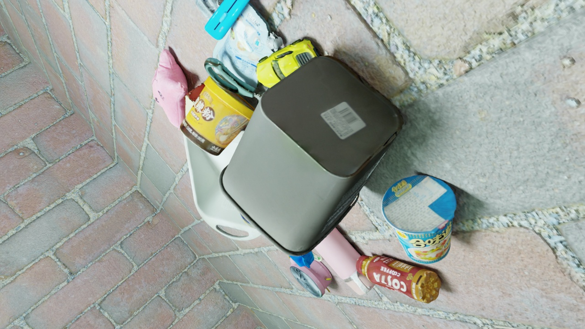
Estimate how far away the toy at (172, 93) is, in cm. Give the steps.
Endpoints: (169, 51), (169, 121)
True size ≈ 16.7 cm
Apparent size = 121 − 51 = 70 px
Focal length ≈ 420 px
Depth = focal length × true size ÷ apparent size = 420 × 16.7 ÷ 70 = 100.2 cm
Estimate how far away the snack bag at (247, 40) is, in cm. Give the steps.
Endpoints: (266, 23), (229, 71)
True size ≈ 10.1 cm
Apparent size = √((266 − 229)² + (71 − 23)²) = 61 px
Depth = focal length × true size ÷ apparent size = 420 × 10.1 ÷ 61 = 69.5 cm
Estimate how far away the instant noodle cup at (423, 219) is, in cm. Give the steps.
Endpoints: (419, 174), (419, 263)
True size ≈ 12.8 cm
Apparent size = 263 − 174 = 89 px
Depth = focal length × true size ÷ apparent size = 420 × 12.8 ÷ 89 = 60.4 cm
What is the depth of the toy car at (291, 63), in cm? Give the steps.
Endpoints: (257, 80), (312, 44)
True size ≈ 9.6 cm
Apparent size = √((312 − 257)² + (80 − 44)²) = 66 px
Depth = focal length × true size ÷ apparent size = 420 × 9.6 ÷ 66 = 61.1 cm
